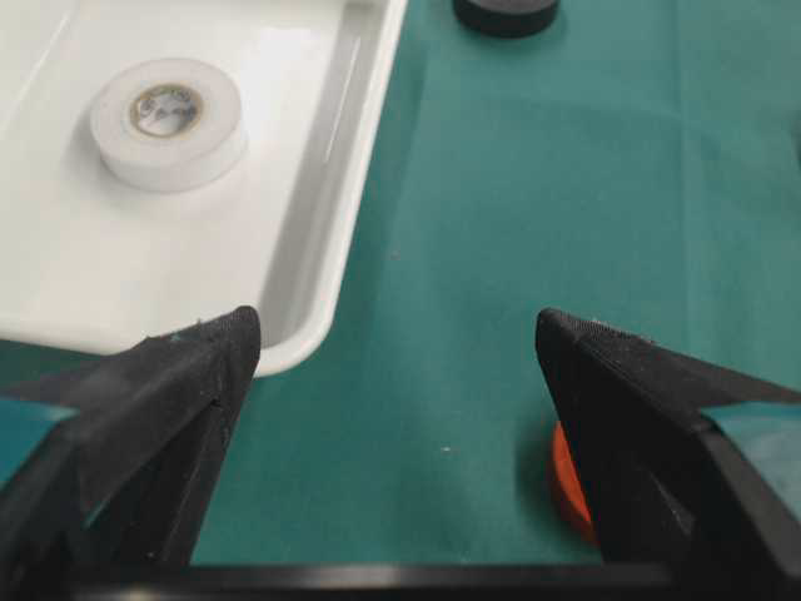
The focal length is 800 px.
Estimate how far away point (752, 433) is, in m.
0.094
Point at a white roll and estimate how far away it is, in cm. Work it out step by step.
Position in the image: (167, 123)
Opposite edges: (95, 137), (241, 114)
Size in the image = sqrt((241 - 95)**2 + (137 - 114)**2) = 148 px
Physical size ~ 7.3 cm
Distance from the camera = focal length * physical size / size in the image = 800 * 7.3 / 148 = 39.5 cm
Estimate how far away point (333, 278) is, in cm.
33.4
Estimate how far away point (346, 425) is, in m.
0.342
